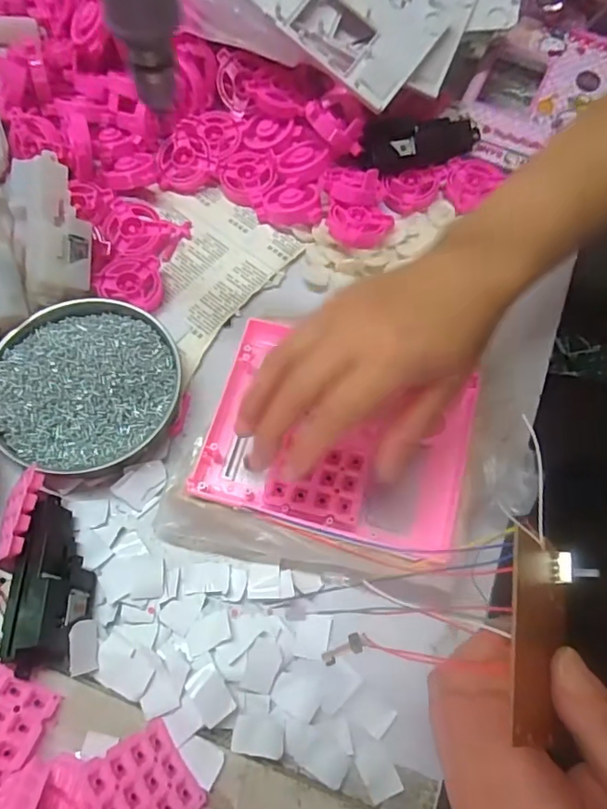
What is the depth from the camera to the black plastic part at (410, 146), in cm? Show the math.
Edges: (361, 144), (478, 141)
True size across the line of sight ≈ 9.8 cm
Apparent size = sqrt((478 - 361)^2 + (144 - 141)^2) = 117 px
Focal length ≈ 530 px
Distance = focal length * true size / apparent size = 530 * 9.8 / 117 = 44.4 cm
